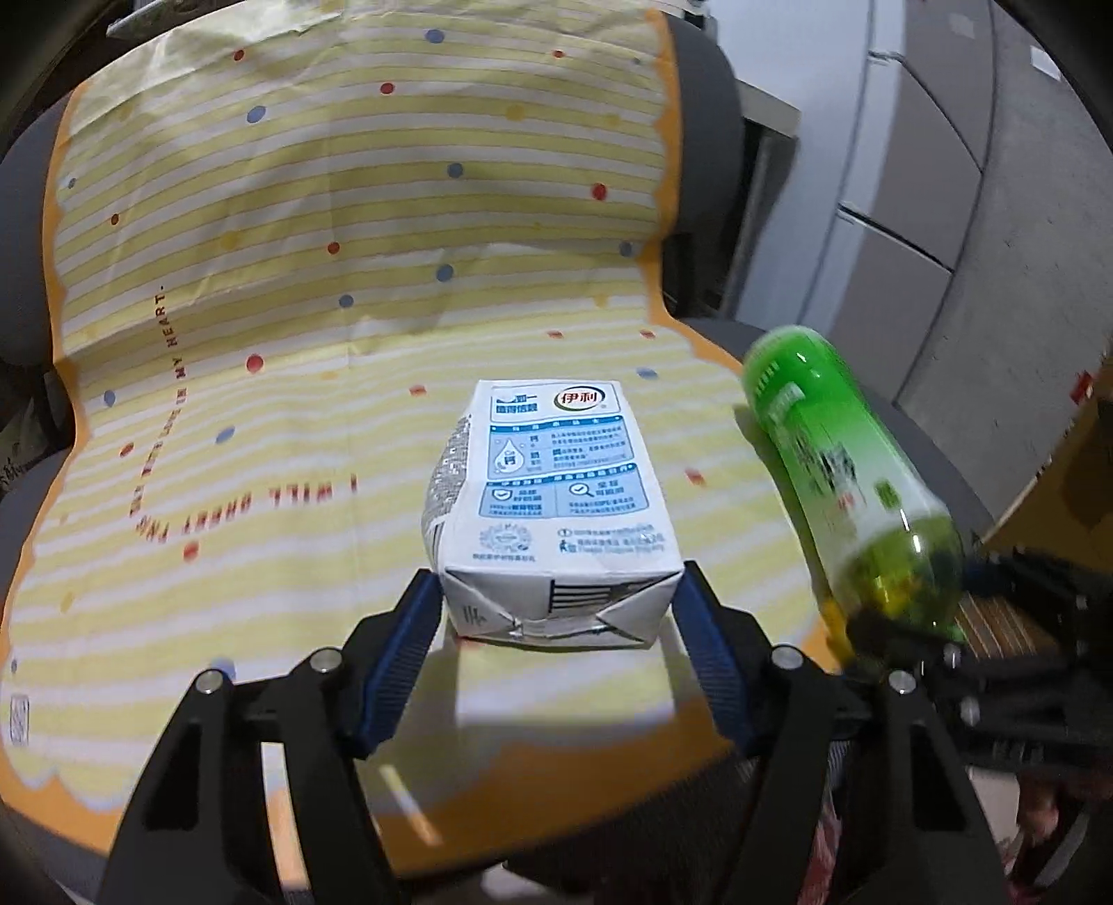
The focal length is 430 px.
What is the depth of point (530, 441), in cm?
15.0
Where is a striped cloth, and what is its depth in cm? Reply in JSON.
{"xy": [278, 230], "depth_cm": 21.7}
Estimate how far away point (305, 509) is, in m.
0.17
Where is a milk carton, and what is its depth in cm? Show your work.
Pixel: (549, 501)
Edge pixels: (423, 515), (669, 515)
Size in pixels = 669 - 423 = 246 px
Actual size ≈ 7.3 cm
Depth = focal length * actual size / size in pixels = 430 * 7.3 / 246 = 12.8 cm
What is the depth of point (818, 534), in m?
0.17
